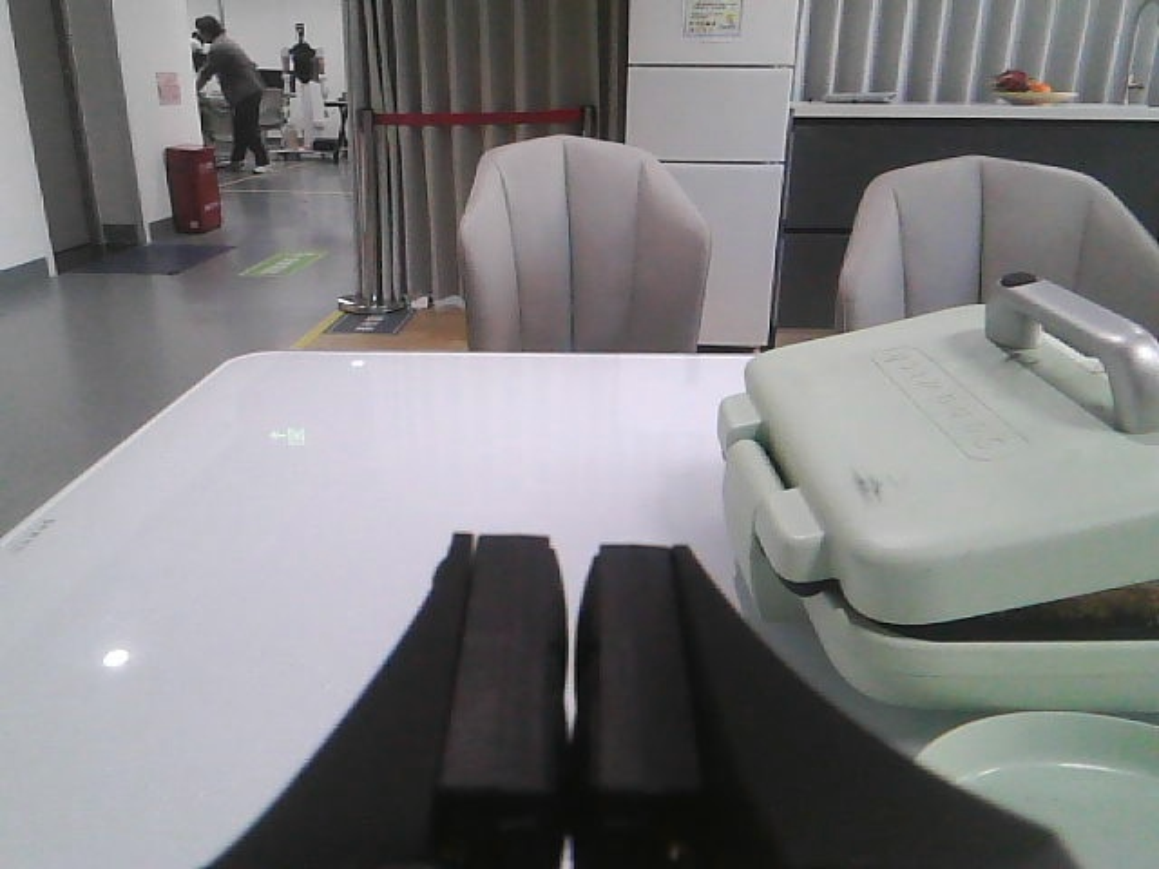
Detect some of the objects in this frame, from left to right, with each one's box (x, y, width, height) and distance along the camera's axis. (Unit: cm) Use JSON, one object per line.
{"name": "beige chair", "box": [458, 136, 252, 215], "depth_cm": 176.9}
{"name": "beige chair", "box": [835, 156, 324, 177], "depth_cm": 135.9}
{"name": "light green plate", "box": [916, 711, 243, 158], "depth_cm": 35.1}

